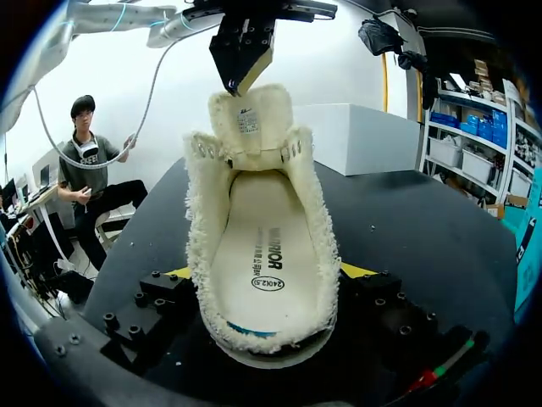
(1) Distance of the tongue near column 251, row 127 from the lens? Answer in a sentence.
Solution: From where the picture was taken, the tongue near column 251, row 127 is about 6.5 inches away.
(2) Tell me the distance from the camera to the opened shoe near column 262, row 254. Answer in a sentence.
Solution: The opened shoe near column 262, row 254 is at a depth of 4.6 inches.
(3) Say which is nearer to the lens: pixel column 317, row 54 or pixel column 359, row 102. Answer in a sentence.
Solution: Depth-wise, of pixel column 317, row 54 and pixel column 359, row 102, the nearer is pixel column 317, row 54.
(4) Pixel column 306, row 58 — depth? Answer in a sentence.
Solution: Pixel column 306, row 58 has a depth from the camera of 47.7 inches.
(5) Please tell me whether pixel column 180, row 207 or pixel column 267, row 334 is farther from the camera. Answer in a sentence.
Solution: From the camera's viewpoint, the farther of pixel column 180, row 207 and pixel column 267, row 334 is pixel column 180, row 207.
